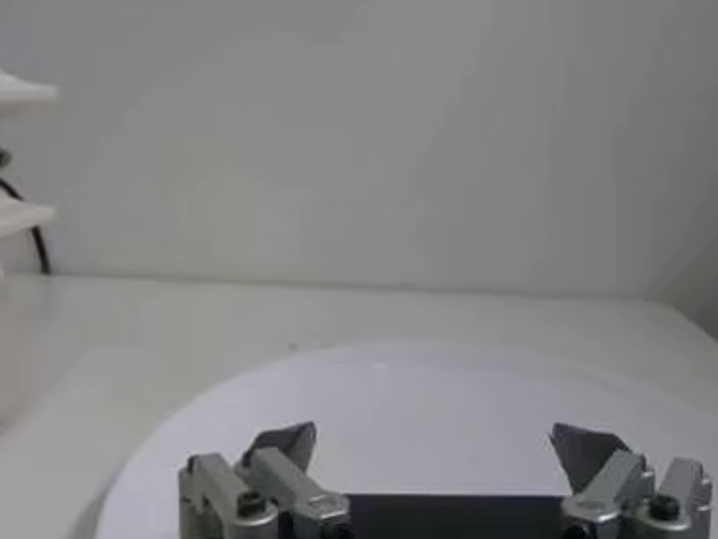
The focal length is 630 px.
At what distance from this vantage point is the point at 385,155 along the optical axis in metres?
0.596

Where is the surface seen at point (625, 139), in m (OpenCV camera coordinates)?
(0.253, -0.123, 0.577)

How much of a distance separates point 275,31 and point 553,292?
0.367m

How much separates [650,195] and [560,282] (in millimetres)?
121

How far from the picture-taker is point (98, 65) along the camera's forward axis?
592 millimetres

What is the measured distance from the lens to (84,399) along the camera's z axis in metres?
0.411

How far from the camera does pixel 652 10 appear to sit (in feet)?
1.774

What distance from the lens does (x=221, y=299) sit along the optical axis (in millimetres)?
592

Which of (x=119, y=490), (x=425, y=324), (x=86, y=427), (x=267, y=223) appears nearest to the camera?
(x=119, y=490)

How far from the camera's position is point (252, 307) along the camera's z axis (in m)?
0.578

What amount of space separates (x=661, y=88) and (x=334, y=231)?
0.336 metres

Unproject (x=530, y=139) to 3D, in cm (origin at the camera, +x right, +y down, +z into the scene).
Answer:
(16.3, -12.2, 58.2)

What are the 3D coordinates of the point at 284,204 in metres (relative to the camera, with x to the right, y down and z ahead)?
(-0.071, -0.062, 0.615)

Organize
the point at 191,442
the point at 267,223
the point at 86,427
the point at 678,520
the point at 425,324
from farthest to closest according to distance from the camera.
the point at 267,223, the point at 425,324, the point at 86,427, the point at 191,442, the point at 678,520

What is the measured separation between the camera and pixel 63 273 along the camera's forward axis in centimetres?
65.0

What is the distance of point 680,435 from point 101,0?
1.908 ft

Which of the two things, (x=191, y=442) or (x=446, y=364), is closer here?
(x=191, y=442)

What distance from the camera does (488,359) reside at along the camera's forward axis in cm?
42.6

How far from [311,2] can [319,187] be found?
164 mm

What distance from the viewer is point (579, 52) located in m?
0.556

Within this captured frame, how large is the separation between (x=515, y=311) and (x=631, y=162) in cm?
18.2

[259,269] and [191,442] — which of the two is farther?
[259,269]
